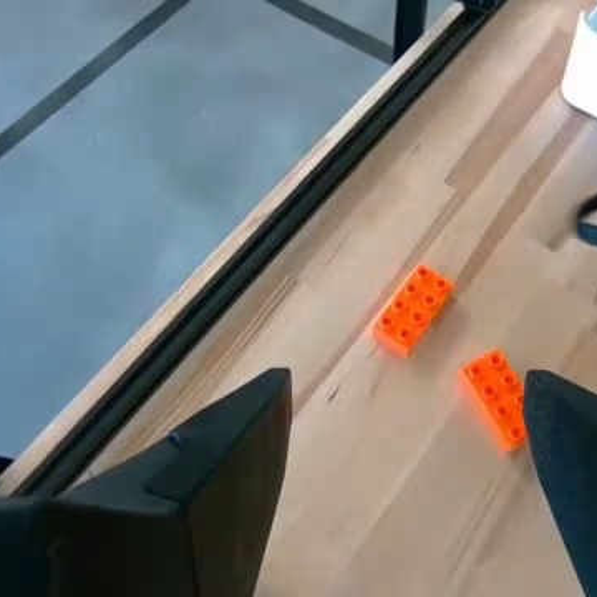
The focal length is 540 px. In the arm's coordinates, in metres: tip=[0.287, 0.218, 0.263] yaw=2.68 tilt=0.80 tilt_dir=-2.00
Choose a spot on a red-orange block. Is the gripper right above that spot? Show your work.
Red-orange block: at (410, 312)
Spot straight below the gripper: (401, 513)
Offset right in the picture: about 0.011 m
Offset up in the picture: about 0.136 m
Picture right, in the arm's axes = (cos(yaw), sin(yaw)) = (cos(2.68), sin(2.68)) = (-0.895, 0.445)
Picture up, in the arm's axes = (-sin(yaw), cos(yaw)) = (-0.445, -0.895)
Move = offset right * picture right + offset up * picture up = 0.011 * (-0.895, 0.445) + 0.136 * (-0.445, -0.895) = (-0.070, -0.117) m
New position = tip + move = (0.287, 0.218) + (-0.070, -0.117) = (0.217, 0.101) m
Distance to move = sqrt((-0.070)^2 + (-0.117)^2) = 0.136 m
Lined up (within 0.02 m)? 0.136 >= 0.02, so no
